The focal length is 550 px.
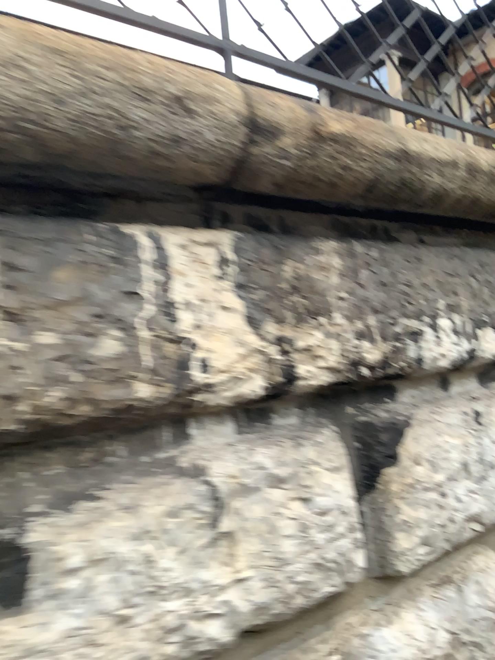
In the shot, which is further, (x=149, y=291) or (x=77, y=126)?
(x=149, y=291)

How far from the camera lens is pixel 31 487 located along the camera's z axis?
2.71 ft

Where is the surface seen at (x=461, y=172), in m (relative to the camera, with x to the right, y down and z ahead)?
(0.53, -0.37, 1.35)

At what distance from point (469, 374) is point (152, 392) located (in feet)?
3.51

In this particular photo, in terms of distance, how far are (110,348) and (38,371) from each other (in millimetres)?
117

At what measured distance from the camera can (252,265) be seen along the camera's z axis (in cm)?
108

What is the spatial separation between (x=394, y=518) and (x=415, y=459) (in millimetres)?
148

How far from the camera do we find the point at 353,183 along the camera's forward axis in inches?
46.2

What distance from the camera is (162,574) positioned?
866 mm

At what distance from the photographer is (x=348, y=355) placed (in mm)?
1195

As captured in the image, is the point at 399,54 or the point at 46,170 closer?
the point at 46,170

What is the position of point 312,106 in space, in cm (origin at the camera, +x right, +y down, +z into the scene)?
(13, -43, 110)

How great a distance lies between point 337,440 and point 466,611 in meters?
0.54

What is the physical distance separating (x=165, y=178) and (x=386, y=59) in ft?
3.20

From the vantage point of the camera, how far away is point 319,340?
3.77 ft

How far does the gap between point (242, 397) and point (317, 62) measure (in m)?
0.89

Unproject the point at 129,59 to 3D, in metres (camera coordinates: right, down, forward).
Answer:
(-0.18, -0.40, 0.83)

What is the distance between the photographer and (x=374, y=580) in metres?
1.27

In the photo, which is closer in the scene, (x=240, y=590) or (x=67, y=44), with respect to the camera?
(x=67, y=44)

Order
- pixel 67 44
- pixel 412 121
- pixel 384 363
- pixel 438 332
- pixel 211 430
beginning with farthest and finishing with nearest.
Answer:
pixel 412 121
pixel 438 332
pixel 384 363
pixel 211 430
pixel 67 44

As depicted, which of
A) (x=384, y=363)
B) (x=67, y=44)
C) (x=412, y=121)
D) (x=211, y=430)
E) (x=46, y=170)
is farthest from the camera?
(x=412, y=121)

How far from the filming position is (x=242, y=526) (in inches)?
38.7

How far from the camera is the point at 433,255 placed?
1466 mm
